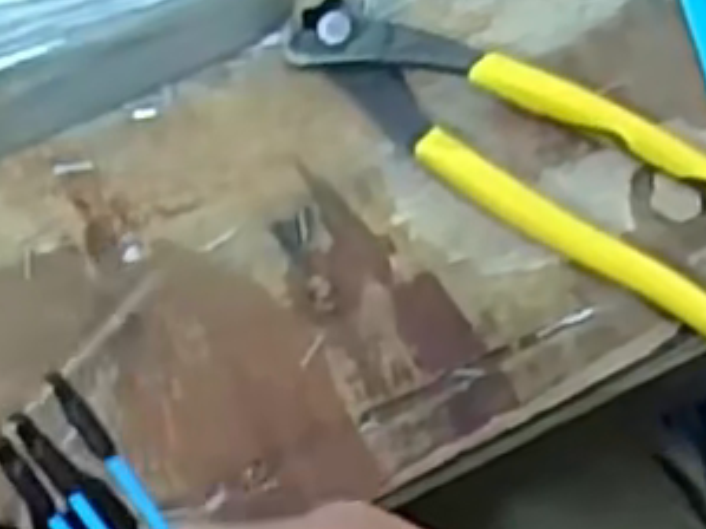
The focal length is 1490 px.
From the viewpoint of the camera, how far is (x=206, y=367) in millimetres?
433

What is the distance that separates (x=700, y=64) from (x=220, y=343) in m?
0.172

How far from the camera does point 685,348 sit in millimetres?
417

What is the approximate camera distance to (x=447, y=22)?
480 mm

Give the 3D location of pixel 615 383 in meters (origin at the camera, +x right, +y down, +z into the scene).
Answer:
(0.075, 0.034, 0.419)

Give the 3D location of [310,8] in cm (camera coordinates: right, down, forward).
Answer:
(-1.3, -8.1, 47.7)

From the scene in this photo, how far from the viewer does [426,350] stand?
1.397 ft

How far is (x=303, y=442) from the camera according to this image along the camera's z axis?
417 millimetres

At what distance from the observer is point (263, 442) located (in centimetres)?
41.9

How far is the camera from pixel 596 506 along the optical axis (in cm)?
46.7

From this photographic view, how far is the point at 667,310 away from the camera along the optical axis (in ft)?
1.376

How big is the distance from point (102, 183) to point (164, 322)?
54 mm

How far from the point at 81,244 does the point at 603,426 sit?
0.171 m

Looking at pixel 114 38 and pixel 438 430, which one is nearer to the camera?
pixel 438 430

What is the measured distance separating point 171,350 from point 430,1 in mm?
143

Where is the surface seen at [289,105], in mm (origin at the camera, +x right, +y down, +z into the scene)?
(-20, -50, 473)

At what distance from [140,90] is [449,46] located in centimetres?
9.8

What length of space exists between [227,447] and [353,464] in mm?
36

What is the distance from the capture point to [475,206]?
44.6cm

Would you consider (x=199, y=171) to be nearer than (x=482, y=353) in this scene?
No
